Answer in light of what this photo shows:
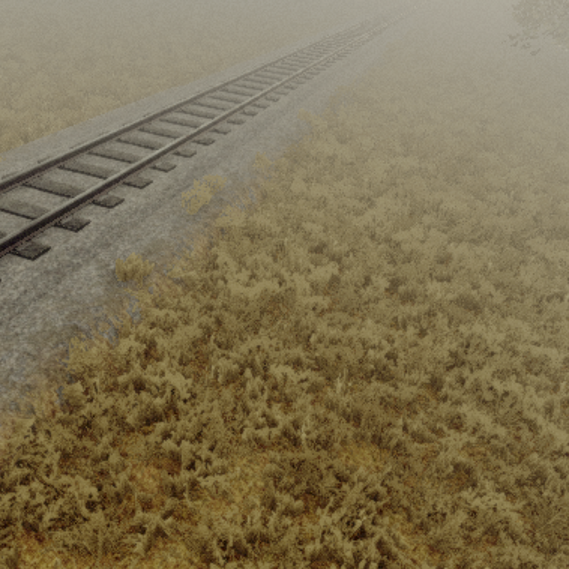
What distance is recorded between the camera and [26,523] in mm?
4329

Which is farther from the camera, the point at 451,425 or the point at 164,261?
the point at 164,261

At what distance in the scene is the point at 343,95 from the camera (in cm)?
2019

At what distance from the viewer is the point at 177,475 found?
5197 mm

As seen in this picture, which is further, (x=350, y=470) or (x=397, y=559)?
(x=350, y=470)

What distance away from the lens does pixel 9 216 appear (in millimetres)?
8311

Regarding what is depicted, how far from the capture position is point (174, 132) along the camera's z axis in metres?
13.0

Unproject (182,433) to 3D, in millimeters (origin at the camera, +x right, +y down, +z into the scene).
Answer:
(-1213, 1769, 5416)

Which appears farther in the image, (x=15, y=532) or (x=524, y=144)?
(x=524, y=144)

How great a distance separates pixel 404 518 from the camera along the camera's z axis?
5.15m

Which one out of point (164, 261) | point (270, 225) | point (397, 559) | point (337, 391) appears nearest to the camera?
point (397, 559)

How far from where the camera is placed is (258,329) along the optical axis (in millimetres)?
7469

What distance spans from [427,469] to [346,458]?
0.98 metres

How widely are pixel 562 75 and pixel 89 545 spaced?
3465 cm

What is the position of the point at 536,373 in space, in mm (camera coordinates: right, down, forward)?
(3889, 1425, 7614)

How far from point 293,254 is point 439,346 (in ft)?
9.77

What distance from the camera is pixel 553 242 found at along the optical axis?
1101cm

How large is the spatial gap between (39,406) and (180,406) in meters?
1.65

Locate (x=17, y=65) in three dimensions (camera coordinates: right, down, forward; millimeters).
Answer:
(-9907, -7926, 18405)

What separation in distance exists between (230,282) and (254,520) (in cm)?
394

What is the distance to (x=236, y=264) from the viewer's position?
28.5 feet

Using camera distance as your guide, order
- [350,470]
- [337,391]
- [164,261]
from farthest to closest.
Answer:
[164,261] → [337,391] → [350,470]
